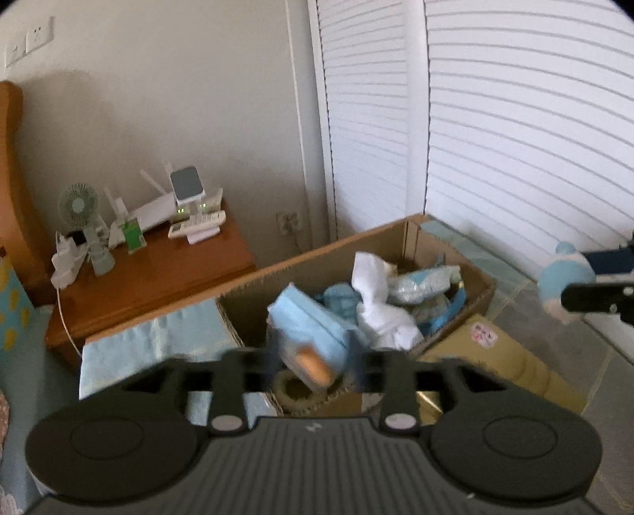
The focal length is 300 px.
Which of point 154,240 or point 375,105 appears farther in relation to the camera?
point 154,240

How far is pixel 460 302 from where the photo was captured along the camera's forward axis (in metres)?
0.22

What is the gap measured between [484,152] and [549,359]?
0.934ft

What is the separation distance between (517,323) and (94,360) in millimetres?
502

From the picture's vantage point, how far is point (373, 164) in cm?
67.0

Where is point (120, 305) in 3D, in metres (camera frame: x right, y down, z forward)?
(-0.351, 0.071, 0.454)

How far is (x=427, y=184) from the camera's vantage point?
1.572ft

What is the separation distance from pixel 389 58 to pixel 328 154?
0.42 metres

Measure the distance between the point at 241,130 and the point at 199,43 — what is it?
0.977 ft

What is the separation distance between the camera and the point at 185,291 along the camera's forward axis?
0.48 m

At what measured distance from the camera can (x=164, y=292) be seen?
1.553 ft

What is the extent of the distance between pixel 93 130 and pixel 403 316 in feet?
2.77

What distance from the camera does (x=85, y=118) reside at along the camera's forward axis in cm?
53.6

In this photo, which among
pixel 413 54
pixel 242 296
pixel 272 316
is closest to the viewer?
pixel 272 316

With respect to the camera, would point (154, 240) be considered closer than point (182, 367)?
No

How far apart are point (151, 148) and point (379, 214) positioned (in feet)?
2.11

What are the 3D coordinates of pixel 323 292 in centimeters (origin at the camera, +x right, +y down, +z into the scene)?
(1.0, 2.7, 30.1)

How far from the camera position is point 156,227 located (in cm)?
68.0

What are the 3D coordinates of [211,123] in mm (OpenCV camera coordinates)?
(-283, -399, 719)

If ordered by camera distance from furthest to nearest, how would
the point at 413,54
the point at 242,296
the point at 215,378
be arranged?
the point at 413,54 > the point at 242,296 > the point at 215,378

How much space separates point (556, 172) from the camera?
0.25 metres

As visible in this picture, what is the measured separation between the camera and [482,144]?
1.118ft

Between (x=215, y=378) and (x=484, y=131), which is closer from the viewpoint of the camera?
(x=215, y=378)
